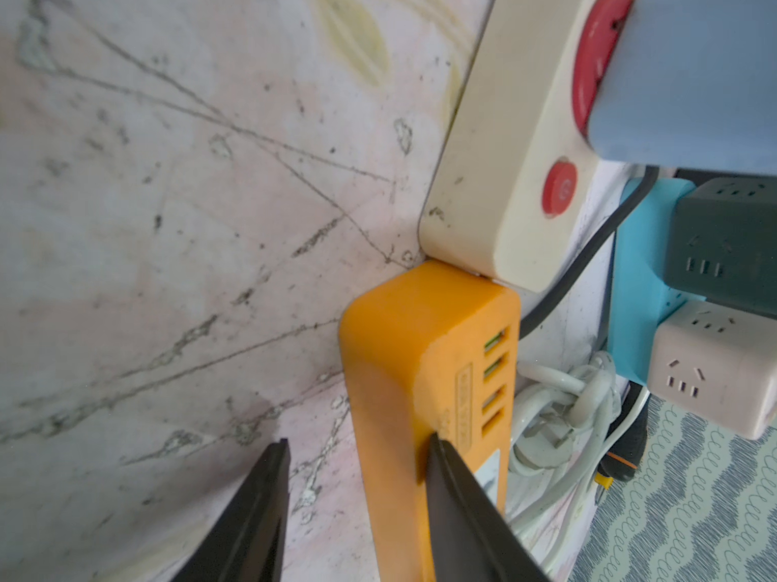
Prompt: how much do we shift the wrist sideways to center the fingers on the cream power strip at pixel column 519, row 161
In meters, please. Return JSON. Count right as positive.
Response: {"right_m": 0.044}

Prompt: distance camera the cream power strip at pixel column 519, row 161
In meters, please. Return JSON.
Response: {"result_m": 0.093}

Prompt: To aim straight at the cream power strip at pixel column 519, row 161, how far up or down in the gripper's frame should the gripper travel? In meters, please. Return JSON. Count down as positive.
Response: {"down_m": -0.070}

